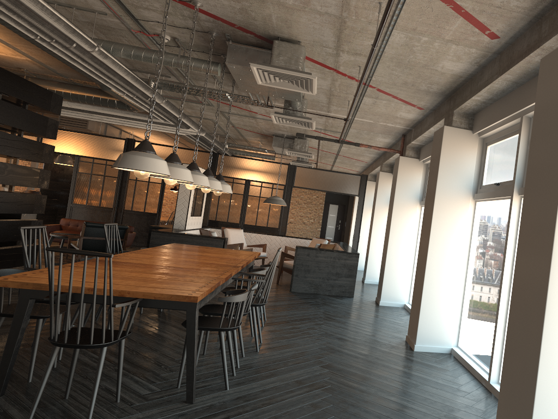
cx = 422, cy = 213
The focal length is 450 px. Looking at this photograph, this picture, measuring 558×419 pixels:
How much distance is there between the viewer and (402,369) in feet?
14.9

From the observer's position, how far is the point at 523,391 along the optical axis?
2.72 meters

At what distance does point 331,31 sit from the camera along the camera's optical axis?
4164 mm

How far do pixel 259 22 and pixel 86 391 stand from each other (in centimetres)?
326

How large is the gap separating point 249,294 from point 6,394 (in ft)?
5.43

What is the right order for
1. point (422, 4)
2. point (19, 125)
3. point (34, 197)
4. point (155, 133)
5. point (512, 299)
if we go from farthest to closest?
point (155, 133)
point (34, 197)
point (19, 125)
point (422, 4)
point (512, 299)

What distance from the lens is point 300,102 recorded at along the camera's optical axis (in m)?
6.30

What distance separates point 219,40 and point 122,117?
467 cm

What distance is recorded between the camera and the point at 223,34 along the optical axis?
180 inches

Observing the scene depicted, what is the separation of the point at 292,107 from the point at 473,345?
4036 mm

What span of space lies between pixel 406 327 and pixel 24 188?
15517 mm

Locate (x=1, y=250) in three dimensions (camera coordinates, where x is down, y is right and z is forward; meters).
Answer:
(0.50, -5.70, 6.14)

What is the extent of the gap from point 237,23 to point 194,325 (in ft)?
9.13

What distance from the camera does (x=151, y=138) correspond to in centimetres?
1355

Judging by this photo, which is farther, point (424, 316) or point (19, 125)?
point (19, 125)

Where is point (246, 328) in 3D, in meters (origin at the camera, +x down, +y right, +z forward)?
(1.34, -2.07, 5.34)

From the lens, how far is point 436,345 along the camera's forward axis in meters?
5.35

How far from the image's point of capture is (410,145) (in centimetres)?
805

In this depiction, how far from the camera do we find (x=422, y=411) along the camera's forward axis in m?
3.55

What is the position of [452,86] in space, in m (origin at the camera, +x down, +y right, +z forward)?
(-1.48, 0.33, 5.26)

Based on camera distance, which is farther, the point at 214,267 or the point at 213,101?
the point at 213,101

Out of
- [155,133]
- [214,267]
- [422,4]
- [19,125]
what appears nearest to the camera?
[422,4]

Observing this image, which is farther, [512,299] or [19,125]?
[19,125]
